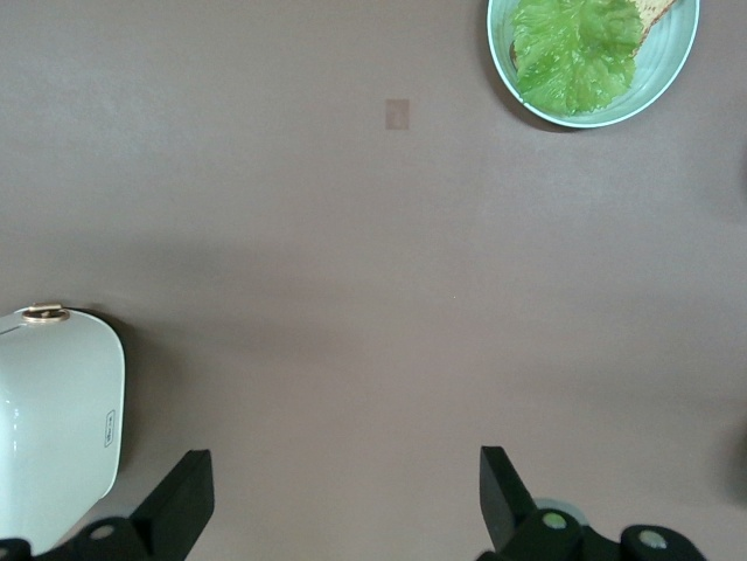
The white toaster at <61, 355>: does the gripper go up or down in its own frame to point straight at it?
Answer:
down
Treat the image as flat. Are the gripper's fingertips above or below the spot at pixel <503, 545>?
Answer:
above
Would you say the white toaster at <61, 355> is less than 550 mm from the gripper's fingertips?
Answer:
yes
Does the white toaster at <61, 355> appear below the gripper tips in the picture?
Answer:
no
